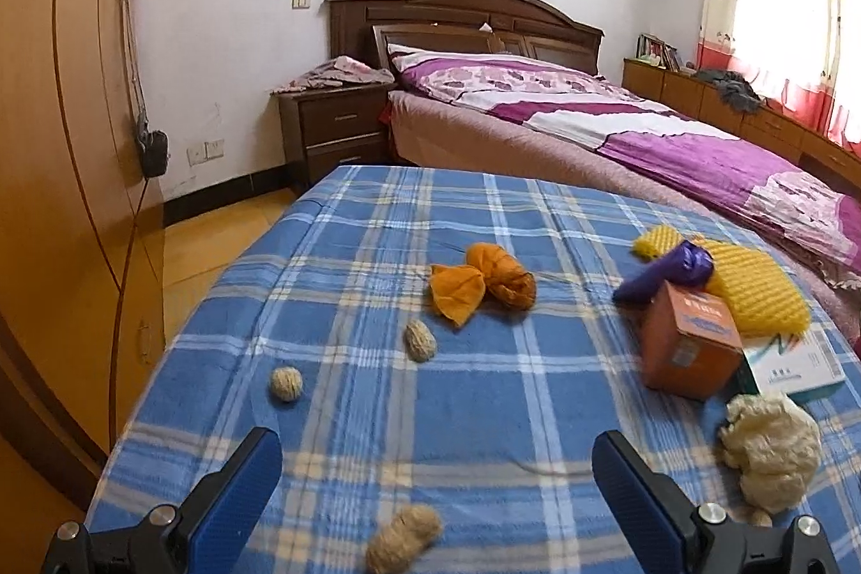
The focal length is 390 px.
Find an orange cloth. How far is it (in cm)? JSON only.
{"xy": [509, 281], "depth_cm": 23.2}
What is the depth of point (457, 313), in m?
0.23
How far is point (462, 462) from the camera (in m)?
0.16
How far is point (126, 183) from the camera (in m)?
0.76
